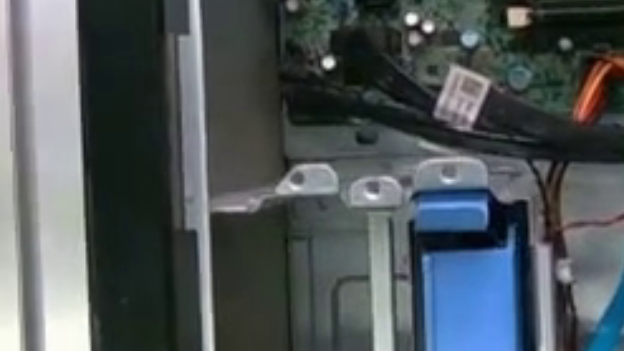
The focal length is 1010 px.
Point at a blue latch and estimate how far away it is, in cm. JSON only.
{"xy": [471, 251], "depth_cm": 23.6}
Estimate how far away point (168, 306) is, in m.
0.226
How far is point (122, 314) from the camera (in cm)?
22.6
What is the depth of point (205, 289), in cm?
23.1
